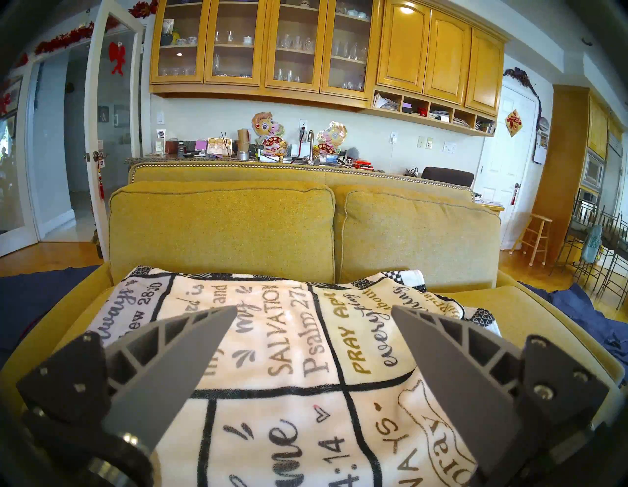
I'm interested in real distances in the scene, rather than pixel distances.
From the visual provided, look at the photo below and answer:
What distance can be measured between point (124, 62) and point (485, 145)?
356.8 cm

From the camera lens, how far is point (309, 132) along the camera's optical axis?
2047 mm

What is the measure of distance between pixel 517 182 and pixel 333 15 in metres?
2.833

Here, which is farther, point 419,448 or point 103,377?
point 419,448

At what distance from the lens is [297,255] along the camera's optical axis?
64.6 centimetres

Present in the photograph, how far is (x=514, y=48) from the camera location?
1.769m

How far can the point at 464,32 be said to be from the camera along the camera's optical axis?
64.60 inches

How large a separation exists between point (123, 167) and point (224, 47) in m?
1.222

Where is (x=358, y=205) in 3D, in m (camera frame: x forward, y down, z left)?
(0.705, -0.116, -0.133)

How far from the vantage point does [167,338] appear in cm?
7.3

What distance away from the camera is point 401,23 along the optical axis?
1585 mm

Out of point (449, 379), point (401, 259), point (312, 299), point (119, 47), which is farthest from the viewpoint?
point (119, 47)

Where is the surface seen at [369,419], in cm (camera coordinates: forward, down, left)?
(26.3, 21.0, -6.7)

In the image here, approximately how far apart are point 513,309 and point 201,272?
2.703 feet

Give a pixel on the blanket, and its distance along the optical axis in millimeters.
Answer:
[306, 373], 315 millimeters

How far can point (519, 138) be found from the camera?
242.5 cm

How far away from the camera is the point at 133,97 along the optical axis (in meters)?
1.665

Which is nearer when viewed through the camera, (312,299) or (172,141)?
(312,299)
